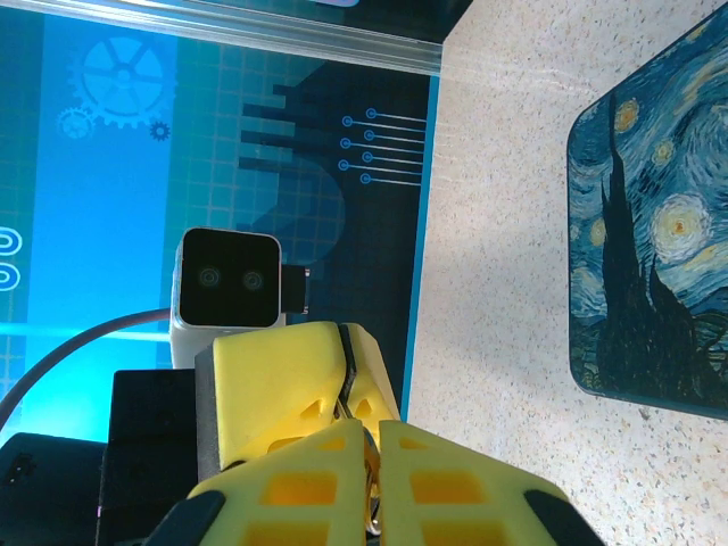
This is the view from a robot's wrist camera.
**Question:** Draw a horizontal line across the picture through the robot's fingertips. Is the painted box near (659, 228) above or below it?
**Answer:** In the picture, the painted box near (659, 228) is above the robot's fingertips.

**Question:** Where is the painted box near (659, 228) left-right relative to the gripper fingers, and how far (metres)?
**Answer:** Just about 0.103 metres to the right.

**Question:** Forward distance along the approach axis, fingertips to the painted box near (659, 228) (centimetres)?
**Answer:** I'd say 8.2 centimetres.

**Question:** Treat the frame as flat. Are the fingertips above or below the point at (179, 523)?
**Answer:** In the frame, the fingertips are above the point at (179, 523).

